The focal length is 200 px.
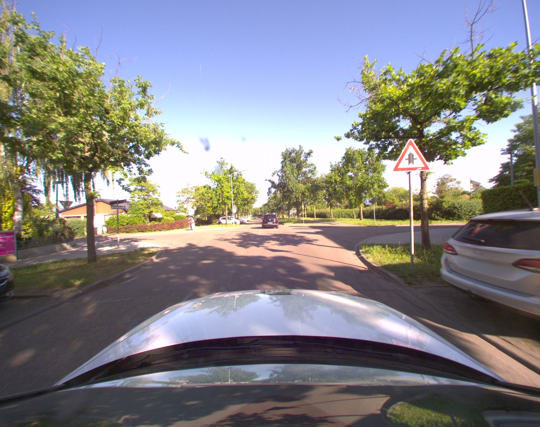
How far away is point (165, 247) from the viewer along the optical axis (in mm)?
11140

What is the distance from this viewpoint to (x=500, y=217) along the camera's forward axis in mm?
2710

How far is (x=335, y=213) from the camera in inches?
1917

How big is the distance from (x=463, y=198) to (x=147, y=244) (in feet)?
95.7

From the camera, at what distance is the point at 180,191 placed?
4551 centimetres

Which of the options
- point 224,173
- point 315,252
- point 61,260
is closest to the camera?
point 315,252

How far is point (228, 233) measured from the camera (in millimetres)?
17229

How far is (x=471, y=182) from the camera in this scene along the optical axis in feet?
93.0

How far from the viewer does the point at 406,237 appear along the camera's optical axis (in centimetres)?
1026

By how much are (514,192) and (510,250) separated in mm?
8419

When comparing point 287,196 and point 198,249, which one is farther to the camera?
point 287,196

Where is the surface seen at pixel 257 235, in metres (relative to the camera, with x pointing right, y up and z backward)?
(-1.19, -1.63, -14.70)

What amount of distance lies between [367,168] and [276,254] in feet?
83.8

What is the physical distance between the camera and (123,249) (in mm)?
11065

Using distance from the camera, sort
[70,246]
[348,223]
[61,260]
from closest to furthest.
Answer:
1. [61,260]
2. [70,246]
3. [348,223]

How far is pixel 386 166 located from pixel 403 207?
6.16 m

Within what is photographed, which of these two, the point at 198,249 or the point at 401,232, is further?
the point at 401,232

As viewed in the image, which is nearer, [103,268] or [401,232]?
[103,268]

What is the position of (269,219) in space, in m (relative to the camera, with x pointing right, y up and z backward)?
(-0.41, -0.71, -21.42)

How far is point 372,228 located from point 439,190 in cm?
1062

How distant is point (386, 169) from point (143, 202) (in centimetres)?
3285

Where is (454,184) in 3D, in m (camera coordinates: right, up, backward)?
(18.24, 2.78, -20.35)

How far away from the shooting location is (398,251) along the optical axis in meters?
6.25
